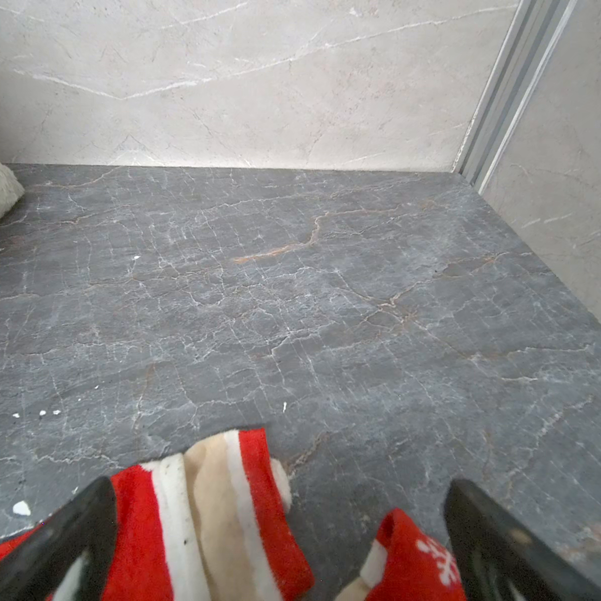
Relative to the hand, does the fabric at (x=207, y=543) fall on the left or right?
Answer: left
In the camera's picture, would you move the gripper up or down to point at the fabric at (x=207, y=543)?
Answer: down
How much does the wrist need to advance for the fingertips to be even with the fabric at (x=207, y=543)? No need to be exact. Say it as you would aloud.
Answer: two centimetres
